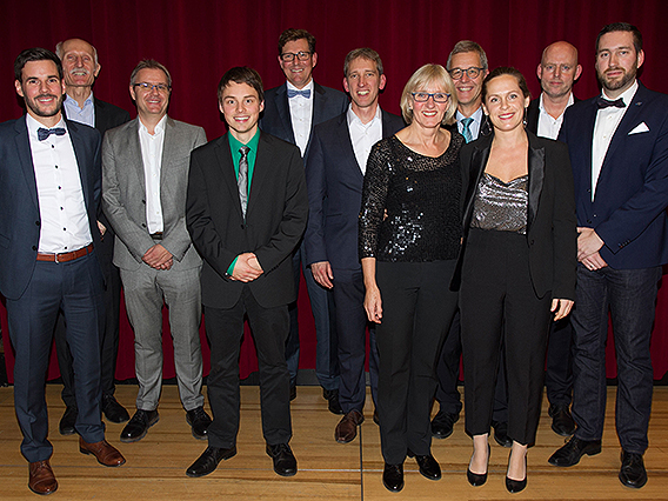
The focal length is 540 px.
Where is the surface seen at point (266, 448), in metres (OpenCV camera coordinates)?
(-0.39, 1.15, 3.15)

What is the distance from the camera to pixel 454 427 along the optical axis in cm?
345

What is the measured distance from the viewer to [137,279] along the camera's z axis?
127 inches

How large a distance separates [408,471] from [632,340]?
1377 millimetres

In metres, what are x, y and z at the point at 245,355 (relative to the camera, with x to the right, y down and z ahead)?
(-0.68, 0.81, 4.15)

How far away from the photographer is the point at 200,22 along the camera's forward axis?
389cm

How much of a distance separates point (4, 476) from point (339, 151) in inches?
101

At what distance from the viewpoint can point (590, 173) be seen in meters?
2.95

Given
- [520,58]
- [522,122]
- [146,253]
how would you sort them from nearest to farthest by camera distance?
[522,122] < [146,253] < [520,58]

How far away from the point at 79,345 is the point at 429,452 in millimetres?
1960

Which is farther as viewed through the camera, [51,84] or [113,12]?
[113,12]

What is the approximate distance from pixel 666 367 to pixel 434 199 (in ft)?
9.19

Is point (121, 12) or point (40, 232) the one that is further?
point (121, 12)

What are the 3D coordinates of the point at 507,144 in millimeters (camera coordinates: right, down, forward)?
(822, -505, 2578)

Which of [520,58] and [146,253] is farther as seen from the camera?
[520,58]

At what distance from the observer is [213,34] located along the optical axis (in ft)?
12.8

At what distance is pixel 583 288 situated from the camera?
299cm

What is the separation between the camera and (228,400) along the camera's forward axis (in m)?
2.90

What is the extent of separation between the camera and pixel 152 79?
315 centimetres

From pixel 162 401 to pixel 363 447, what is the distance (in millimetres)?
1548

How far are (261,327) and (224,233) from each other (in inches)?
20.7

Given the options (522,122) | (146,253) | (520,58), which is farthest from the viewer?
(520,58)

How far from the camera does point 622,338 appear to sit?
9.55ft
